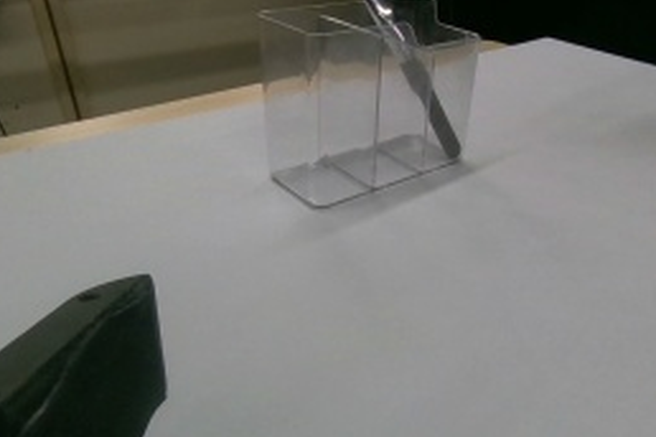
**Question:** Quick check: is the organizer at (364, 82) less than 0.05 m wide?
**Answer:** No.

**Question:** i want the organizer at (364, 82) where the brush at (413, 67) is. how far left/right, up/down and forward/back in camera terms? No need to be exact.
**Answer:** 0.03 m to the right, then 0.01 m up, then 0.02 m forward.

